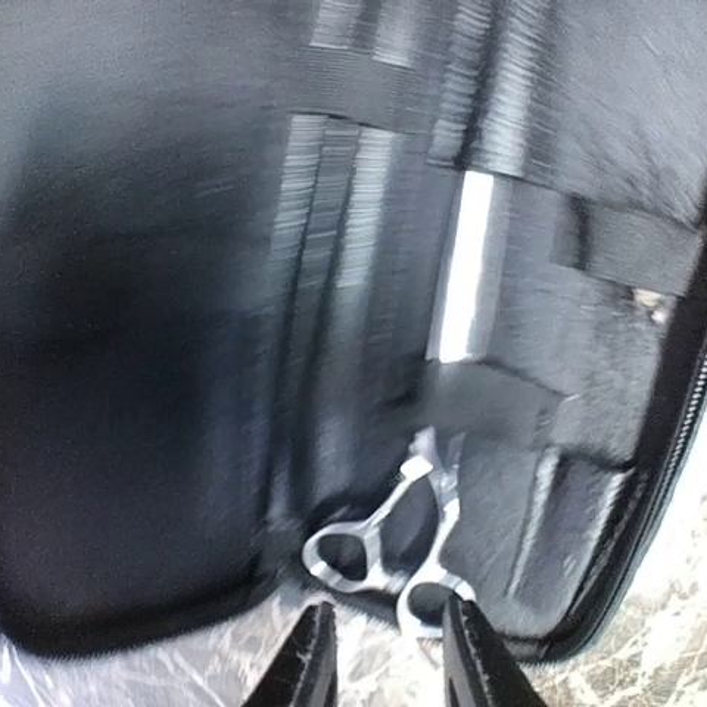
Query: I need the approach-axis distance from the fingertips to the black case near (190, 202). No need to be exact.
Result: The black case near (190, 202) is 5 cm ahead.
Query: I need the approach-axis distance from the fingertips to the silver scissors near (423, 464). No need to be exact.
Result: The silver scissors near (423, 464) is 5 cm ahead.
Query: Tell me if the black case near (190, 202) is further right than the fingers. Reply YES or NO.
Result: NO.
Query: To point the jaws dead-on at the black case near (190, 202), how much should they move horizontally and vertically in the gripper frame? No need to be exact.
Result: Go 4 cm to the left and 8 cm up.
